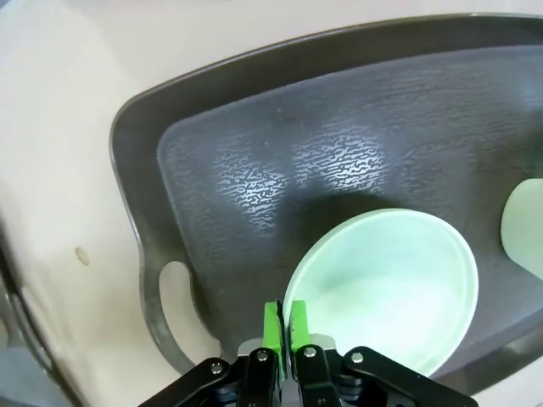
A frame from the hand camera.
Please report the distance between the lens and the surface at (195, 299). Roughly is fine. The surface at (195, 299) appears at a camera distance of 8 inches.
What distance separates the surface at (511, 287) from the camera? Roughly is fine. The surface at (511, 287) lies at roughly 8 inches from the camera.
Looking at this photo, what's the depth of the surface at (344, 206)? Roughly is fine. Looking through the camera, the surface at (344, 206) is about 7 inches away.
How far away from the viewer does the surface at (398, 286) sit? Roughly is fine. Judging by eye, the surface at (398, 286) is 6 inches from the camera.
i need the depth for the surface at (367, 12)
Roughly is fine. Looking through the camera, the surface at (367, 12) is about 6 inches away.
